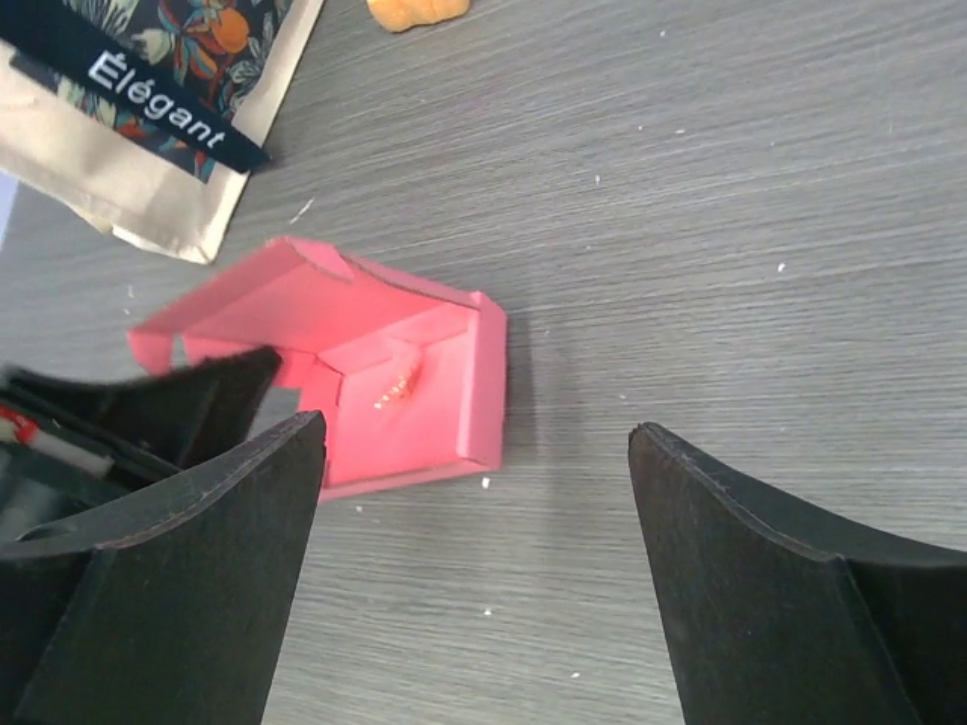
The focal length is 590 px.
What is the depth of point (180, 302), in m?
0.245
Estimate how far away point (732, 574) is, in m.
0.090
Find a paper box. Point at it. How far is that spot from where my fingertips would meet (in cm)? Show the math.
Where the fingertips would meet: pixel (474, 433), depth ~ 14.9 cm
Paper box: pixel (398, 354), depth ~ 32.0 cm
Ahead = object depth - fingertip depth = 32.0 - 14.9 = 17.1 cm
Right of the fingertips ~ -4.4 cm
Down from the fingertips ~ -2.2 cm
Straight-line distance = sqrt(ahead**2 + right**2 + down**2) = sqrt(17.1**2 + (-4.4)**2 + (-2.2)**2) = 17.8 cm
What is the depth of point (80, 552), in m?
0.064
